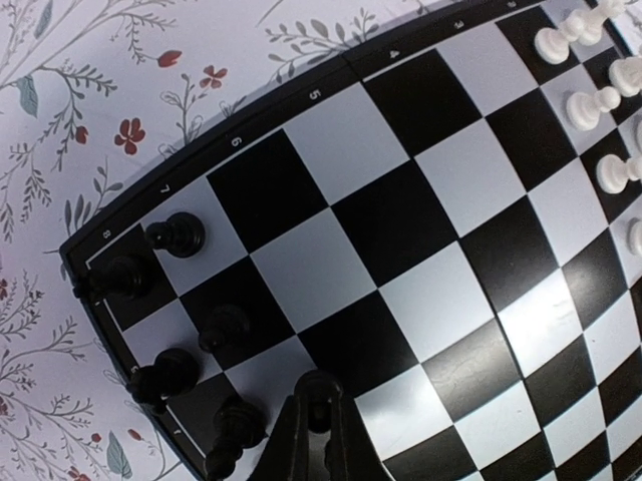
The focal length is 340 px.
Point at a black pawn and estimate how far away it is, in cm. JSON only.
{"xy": [179, 235], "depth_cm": 10.5}
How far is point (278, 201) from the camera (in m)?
0.113
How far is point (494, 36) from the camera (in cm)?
10.7
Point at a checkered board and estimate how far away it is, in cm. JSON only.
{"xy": [417, 235], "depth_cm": 11.0}
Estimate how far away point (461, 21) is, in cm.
10.8
